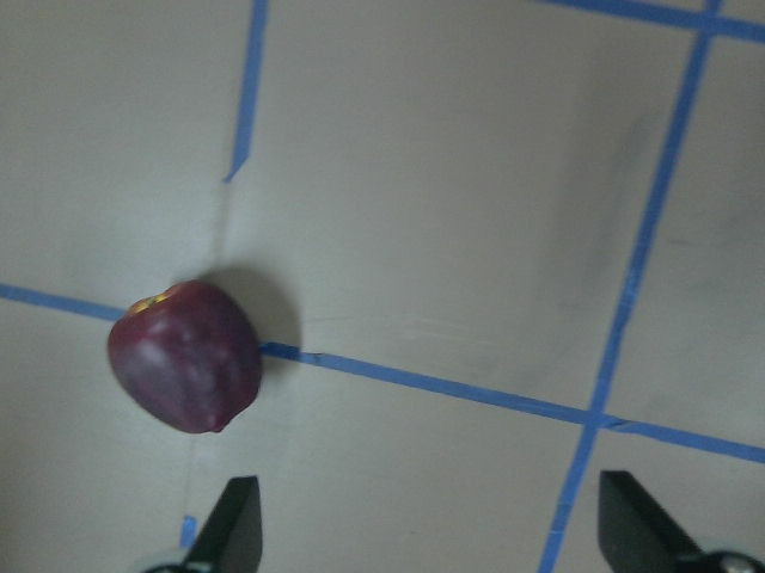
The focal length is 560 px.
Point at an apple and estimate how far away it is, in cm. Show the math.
Pixel: (184, 349)
Edge pixels: (140, 301), (238, 412)
Size in pixels = sqrt((238 - 140)^2 + (412 - 301)^2) = 148 px
Actual size ≈ 8.3 cm
Distance = focal length * actual size / size in pixels = 560 * 8.3 / 148 = 31.4 cm
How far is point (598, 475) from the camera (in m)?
0.356
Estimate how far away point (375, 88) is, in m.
0.312
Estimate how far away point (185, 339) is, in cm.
29.6
